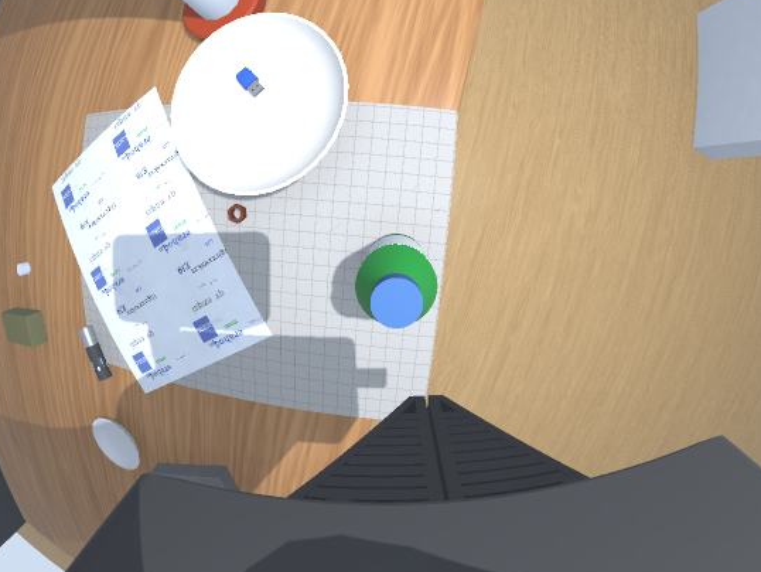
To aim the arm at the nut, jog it 159 millimetres to the left and 44 millimetres up.
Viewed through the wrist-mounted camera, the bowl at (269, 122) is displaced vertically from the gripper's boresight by 128 millimetres up.
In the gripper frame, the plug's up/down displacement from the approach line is 168 millimetres up.
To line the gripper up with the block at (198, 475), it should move 246 millimetres to the left and 274 millimetres down.
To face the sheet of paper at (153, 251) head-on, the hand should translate 262 millimetres to the left and 6 millimetres up.
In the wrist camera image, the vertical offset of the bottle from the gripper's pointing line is 6 millimetres up.
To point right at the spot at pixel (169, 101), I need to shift 242 millimetres to the left and 166 millimetres up.
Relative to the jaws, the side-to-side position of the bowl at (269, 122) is 121 millimetres to the left.
